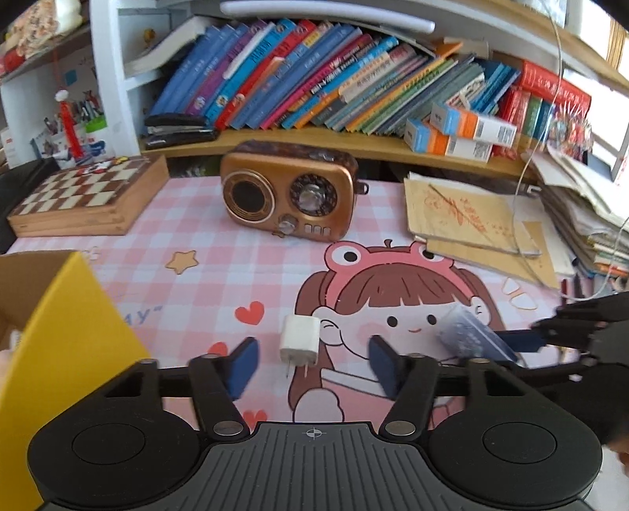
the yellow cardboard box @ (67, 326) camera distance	105 millimetres.
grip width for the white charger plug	26 millimetres.
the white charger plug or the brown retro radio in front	The white charger plug.
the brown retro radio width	92 millimetres.
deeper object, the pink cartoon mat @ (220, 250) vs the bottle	The pink cartoon mat.
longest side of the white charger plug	37 millimetres.
